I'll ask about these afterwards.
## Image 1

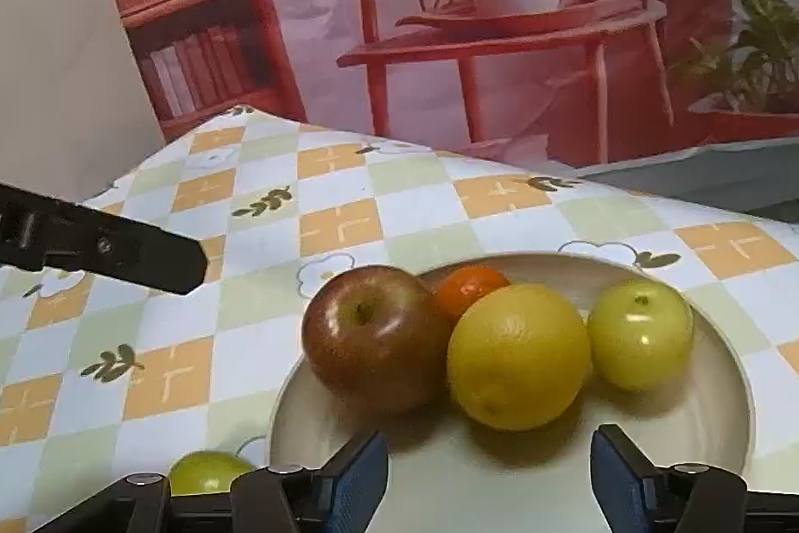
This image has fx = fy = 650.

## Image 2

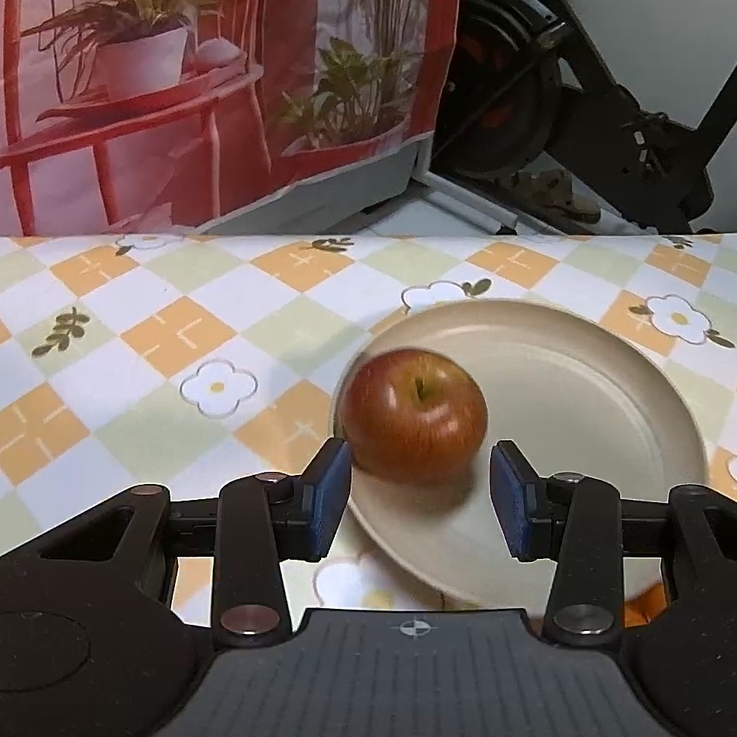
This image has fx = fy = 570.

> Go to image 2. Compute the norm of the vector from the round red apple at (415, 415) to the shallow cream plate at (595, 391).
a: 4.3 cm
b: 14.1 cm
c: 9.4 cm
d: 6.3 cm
b
